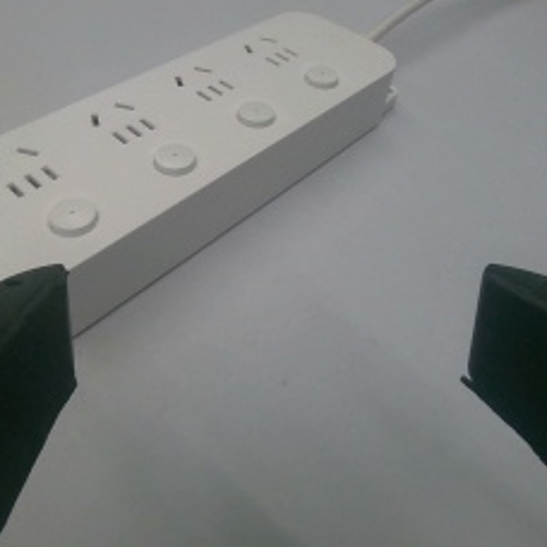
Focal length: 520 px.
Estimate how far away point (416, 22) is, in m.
0.328
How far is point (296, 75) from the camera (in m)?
0.222
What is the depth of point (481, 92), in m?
0.283
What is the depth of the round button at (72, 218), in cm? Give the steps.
Physical size ≈ 1.4 cm
Edge pixels: (49, 218), (97, 218)
Size in the image = 97 − 49 = 48 px
Depth = focal length × physical size / size in the image = 520 × 1.4 / 48 = 15.2 cm
